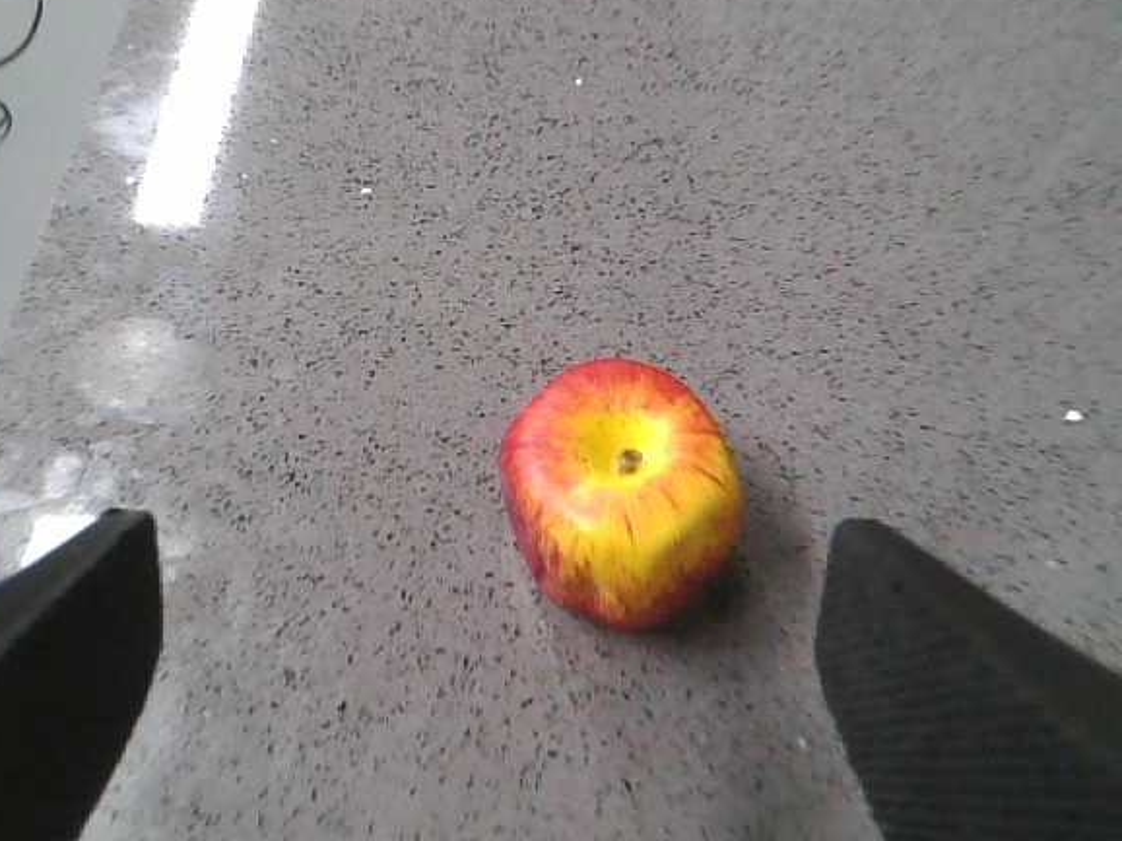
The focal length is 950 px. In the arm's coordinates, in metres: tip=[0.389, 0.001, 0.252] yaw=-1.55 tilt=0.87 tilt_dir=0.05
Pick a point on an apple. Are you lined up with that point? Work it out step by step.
Apple: at (620, 476)
Going straight down, the gripper lands at: (503, 750)
Gap right in the picture ≈ 0.031 m
Gap up in the picture ≈ 0.064 m
Picture right, in the arm's axes = (cos(yaw), sin(yaw)) = (cos(-1.55), sin(-1.55)) = (0.021, -1.000)
Picture up, in the arm's axes = (-sin(yaw), cos(yaw)) = (1.000, 0.021)
Move = gap right * picture right + gap up * picture up = 0.031 * (0.021, -1.000) + 0.064 * (1.000, 0.021) = (0.065, -0.030) m
Goal = tip + move = (0.389, 0.001) + (0.065, -0.030) = (0.454, -0.029) m
Length of the move = sqrt(0.065^2 + (-0.030)^2) = 0.072 m
Lined up (within 0.02 m)? 0.072 >= 0.02, so no
